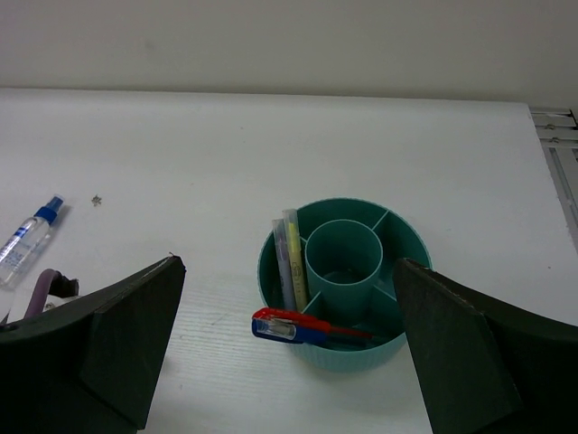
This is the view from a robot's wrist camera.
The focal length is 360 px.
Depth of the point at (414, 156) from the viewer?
It's roughly 20 inches from the lens.
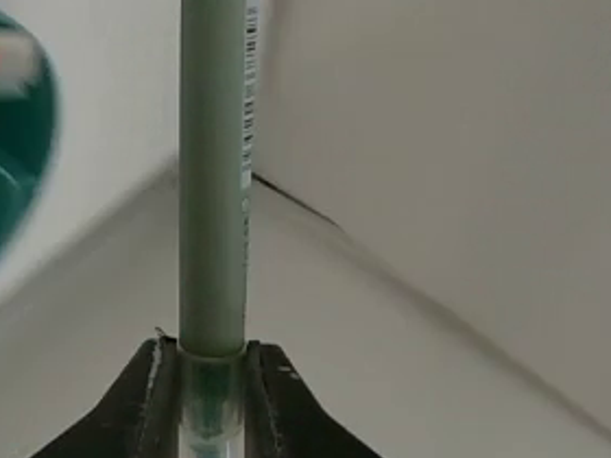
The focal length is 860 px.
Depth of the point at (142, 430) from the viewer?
It's roughly 4 inches from the lens.
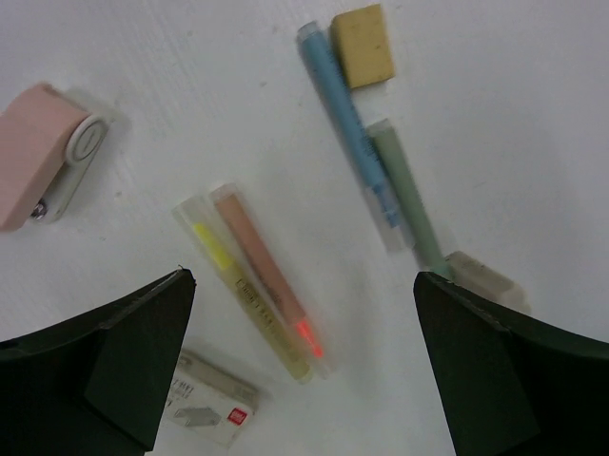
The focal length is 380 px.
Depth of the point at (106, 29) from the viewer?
It's roughly 7 inches from the lens.
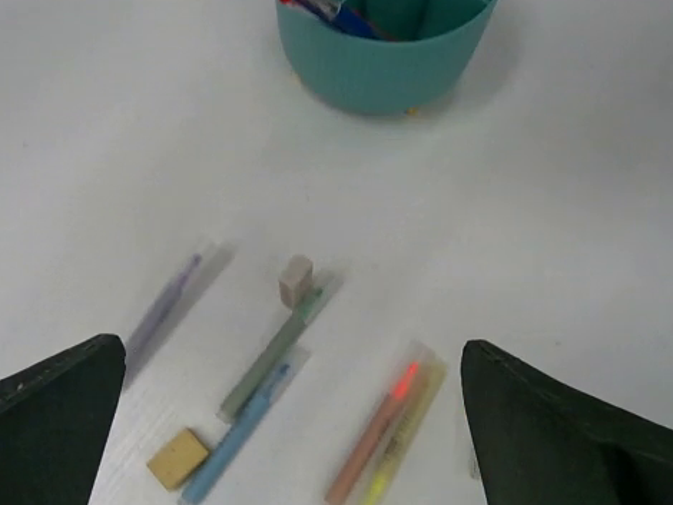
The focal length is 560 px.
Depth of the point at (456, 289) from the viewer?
It's roughly 15 inches from the lens.
